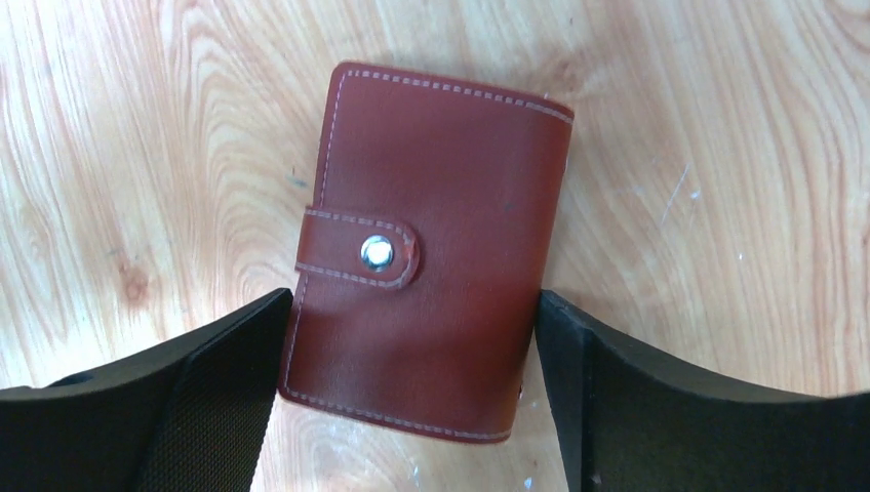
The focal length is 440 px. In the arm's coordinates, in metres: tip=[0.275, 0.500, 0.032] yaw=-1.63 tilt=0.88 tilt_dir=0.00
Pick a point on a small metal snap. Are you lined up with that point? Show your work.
Small metal snap: at (376, 253)
Spot straight below the gripper: (413, 301)
Error right in the picture ~ -0.007 m
Error up in the picture ~ 0.017 m
Picture right, in the arm's axes = (cos(yaw), sin(yaw)) = (cos(-1.63), sin(-1.63)) = (-0.059, -0.998)
Picture up, in the arm's axes = (-sin(yaw), cos(yaw)) = (0.998, -0.059)
Move = error right * picture right + error up * picture up = -0.007 * (-0.059, -0.998) + 0.017 * (0.998, -0.059) = (0.017, 0.006) m
New position = tip + move = (0.275, 0.500) + (0.017, 0.006) = (0.292, 0.506) m
Length of the move = sqrt(0.017**2 + 0.006**2) = 0.018 m
Lined up (within 0.02 m)? 0.018 < 0.02, so yes
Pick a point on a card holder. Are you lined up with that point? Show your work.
Card holder: at (427, 219)
Spot straight below the gripper: (413, 301)
Error right in the picture ~ 0.007 m
Error up in the picture ~ 0.026 m
Picture right, in the arm's axes = (cos(yaw), sin(yaw)) = (cos(-1.63), sin(-1.63)) = (-0.059, -0.998)
Picture up, in the arm's axes = (-sin(yaw), cos(yaw)) = (0.998, -0.059)
Move = error right * picture right + error up * picture up = 0.007 * (-0.059, -0.998) + 0.026 * (0.998, -0.059) = (0.026, -0.009) m
New position = tip + move = (0.275, 0.500) + (0.026, -0.009) = (0.301, 0.491) m
Length of the move = sqrt(0.026**2 + (-0.009)**2) = 0.028 m
Lined up (within 0.02 m)? 0.028 >= 0.02, so no
